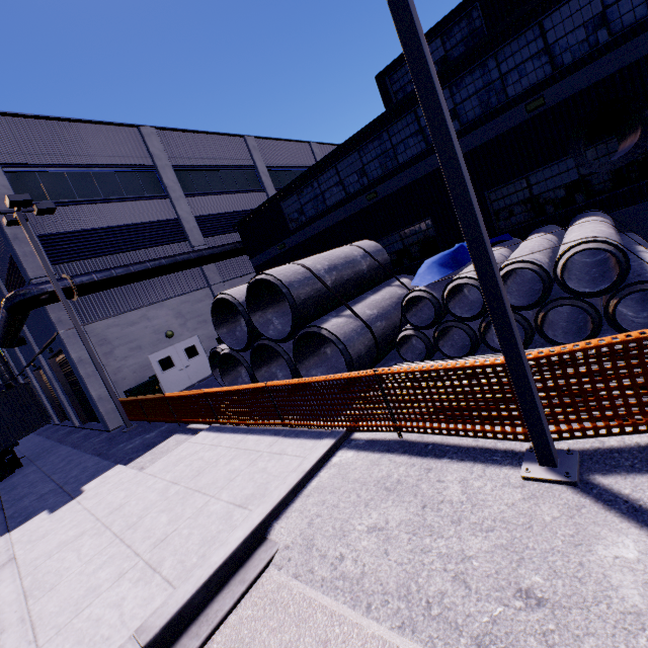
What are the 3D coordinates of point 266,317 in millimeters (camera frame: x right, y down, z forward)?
(-1767, -203, 10008)

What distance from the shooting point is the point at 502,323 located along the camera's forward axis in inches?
135

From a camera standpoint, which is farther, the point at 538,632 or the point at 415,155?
the point at 415,155

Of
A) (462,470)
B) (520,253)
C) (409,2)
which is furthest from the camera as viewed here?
(520,253)

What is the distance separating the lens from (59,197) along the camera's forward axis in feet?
51.6

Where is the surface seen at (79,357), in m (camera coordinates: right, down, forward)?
(-11.20, 1.55, 14.84)

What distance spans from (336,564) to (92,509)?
651 cm

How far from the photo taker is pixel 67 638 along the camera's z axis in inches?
154

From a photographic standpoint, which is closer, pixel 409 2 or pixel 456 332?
pixel 409 2

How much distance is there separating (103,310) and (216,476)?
13560 mm

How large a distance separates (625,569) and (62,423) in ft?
105

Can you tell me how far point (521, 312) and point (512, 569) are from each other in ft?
17.0

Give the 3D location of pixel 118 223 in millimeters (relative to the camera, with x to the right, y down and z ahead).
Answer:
(-10975, -5393, 17344)

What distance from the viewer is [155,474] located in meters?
7.75

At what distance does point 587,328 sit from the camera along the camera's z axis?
6.27 metres

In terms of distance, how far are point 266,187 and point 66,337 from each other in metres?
17.1

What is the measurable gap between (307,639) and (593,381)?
4007 mm

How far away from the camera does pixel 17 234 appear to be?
1411cm

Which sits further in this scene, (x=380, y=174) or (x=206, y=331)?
(x=206, y=331)

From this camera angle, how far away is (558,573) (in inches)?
106

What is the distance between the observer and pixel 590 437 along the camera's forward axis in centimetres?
380

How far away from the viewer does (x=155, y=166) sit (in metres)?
19.3

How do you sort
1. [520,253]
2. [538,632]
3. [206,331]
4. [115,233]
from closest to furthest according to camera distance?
[538,632] < [520,253] < [115,233] < [206,331]
